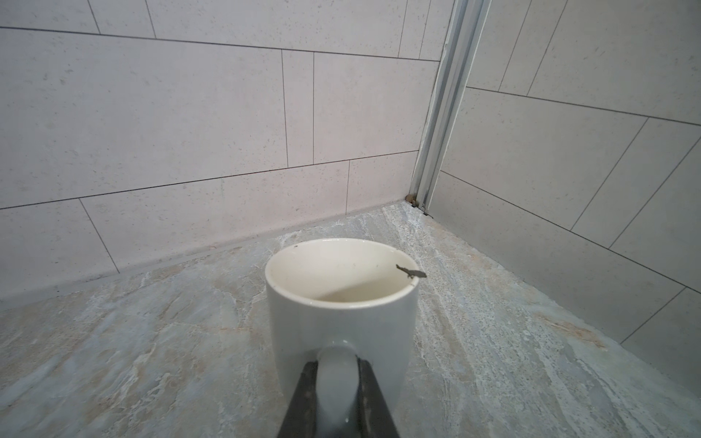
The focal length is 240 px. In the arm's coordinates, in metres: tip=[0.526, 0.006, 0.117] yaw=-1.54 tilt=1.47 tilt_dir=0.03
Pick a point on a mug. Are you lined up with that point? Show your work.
Mug: at (371, 303)
Going straight down, the gripper lands at: (334, 377)
Gap right in the image ≈ 0.012 m
Gap up in the image ≈ 0.014 m
Image right, in the arm's axes = (cos(yaw), sin(yaw)) = (cos(-1.54), sin(-1.54)) = (0.031, -1.000)
Image up, in the arm's axes = (-sin(yaw), cos(yaw)) = (1.000, 0.031)
Move = gap right × image right + gap up × image up = 0.012 × (0.031, -1.000) + 0.014 × (1.000, 0.031) = (0.014, -0.012) m
New position = tip + move = (0.526, 0.006) + (0.014, -0.012) = (0.540, -0.006) m
Length of the move = √(0.014² + (-0.012)²) = 0.018 m
Lined up (within 0.02 m)? 0.018 < 0.02, so yes
